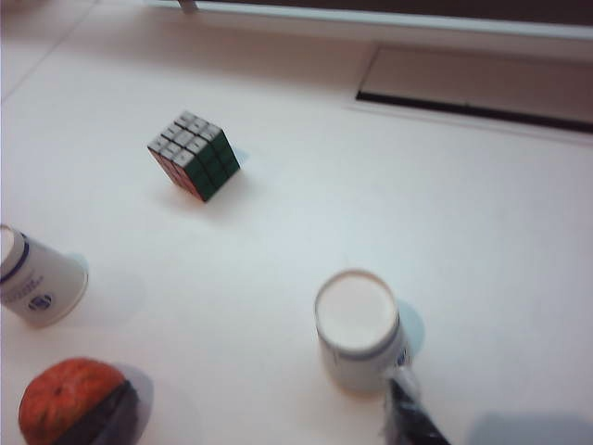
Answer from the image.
The distance from the camera to point (476, 179) is 42 cm.
The estimated distance from point (476, 179) to point (284, 382) is 27 cm.
Looking through the camera, point (284, 382) is about 34 cm away.
The camera sees point (530, 304) at a depth of 34 cm.
Point (225, 366) appears at a camera distance of 36 cm.
